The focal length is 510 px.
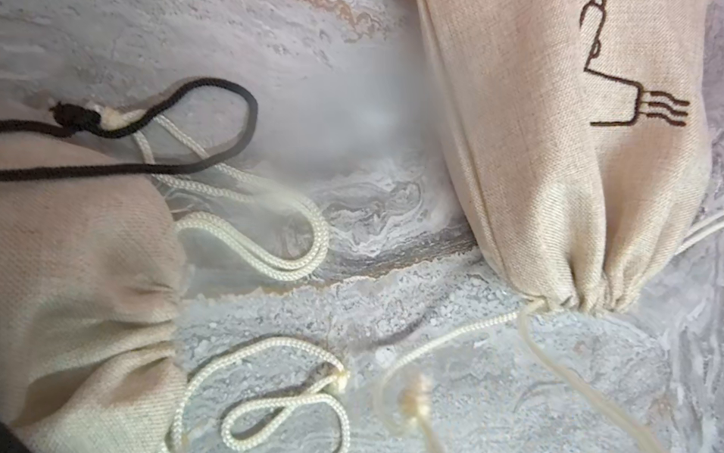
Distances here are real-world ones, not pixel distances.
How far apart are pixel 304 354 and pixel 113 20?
0.154 meters

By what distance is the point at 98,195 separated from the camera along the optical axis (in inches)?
6.39

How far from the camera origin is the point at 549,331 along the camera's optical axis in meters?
0.279

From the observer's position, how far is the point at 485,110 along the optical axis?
0.222 meters

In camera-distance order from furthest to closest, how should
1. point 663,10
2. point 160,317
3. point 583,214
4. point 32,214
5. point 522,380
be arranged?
point 522,380, point 663,10, point 583,214, point 160,317, point 32,214

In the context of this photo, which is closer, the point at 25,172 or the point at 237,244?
the point at 25,172

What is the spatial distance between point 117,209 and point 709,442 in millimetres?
358

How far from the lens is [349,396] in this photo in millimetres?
234

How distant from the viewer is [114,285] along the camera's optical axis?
159mm

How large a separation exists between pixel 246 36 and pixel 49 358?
5.84 inches

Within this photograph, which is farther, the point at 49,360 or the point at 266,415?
the point at 266,415

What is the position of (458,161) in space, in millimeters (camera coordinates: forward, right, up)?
(240, 47, 29)

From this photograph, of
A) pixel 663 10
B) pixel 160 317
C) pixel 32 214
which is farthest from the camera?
pixel 663 10

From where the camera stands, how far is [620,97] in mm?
236

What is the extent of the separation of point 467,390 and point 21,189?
20.3cm

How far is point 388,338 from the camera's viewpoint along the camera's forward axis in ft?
0.799

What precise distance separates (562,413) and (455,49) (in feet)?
0.621

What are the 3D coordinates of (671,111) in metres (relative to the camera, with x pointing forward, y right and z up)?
(0.228, 0.145, 0.050)

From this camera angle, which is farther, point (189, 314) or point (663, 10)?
point (663, 10)

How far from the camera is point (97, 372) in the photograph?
0.161 metres

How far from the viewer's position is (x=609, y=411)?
28.6cm

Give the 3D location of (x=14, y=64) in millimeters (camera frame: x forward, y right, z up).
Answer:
(200, -132, 58)

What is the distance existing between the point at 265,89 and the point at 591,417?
0.240m
